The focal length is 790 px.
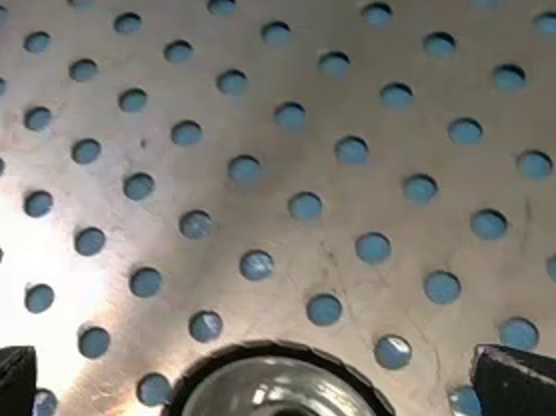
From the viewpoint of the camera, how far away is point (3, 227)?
0.157m

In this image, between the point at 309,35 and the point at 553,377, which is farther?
the point at 309,35

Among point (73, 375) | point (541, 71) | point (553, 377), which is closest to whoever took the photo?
point (553, 377)

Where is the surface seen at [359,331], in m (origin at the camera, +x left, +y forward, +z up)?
(-0.014, 0.144, -0.022)

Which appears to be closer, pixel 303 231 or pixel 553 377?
pixel 553 377

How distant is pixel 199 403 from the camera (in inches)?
4.13

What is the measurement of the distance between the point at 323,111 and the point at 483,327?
2.11 inches

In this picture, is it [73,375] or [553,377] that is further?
[73,375]

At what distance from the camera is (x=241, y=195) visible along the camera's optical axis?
15.8cm

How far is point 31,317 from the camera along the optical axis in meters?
0.148

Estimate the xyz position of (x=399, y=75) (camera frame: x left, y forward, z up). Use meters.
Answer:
(-0.024, 0.169, 0.027)

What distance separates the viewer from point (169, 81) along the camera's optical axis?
17.2 cm

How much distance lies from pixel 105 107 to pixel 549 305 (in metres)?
0.096

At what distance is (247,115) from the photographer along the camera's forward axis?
6.56 inches

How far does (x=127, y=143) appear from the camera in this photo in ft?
0.543

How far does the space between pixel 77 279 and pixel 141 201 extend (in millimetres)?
21

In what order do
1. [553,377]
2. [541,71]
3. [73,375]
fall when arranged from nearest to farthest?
[553,377], [73,375], [541,71]

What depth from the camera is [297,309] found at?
0.480ft

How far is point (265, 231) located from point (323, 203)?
0.041 ft

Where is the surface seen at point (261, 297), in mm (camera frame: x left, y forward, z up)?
(3, 148, -17)

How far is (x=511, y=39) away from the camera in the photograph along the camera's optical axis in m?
0.172

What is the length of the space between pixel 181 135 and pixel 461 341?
6.9 cm

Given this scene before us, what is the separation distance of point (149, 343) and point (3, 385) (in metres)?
0.059
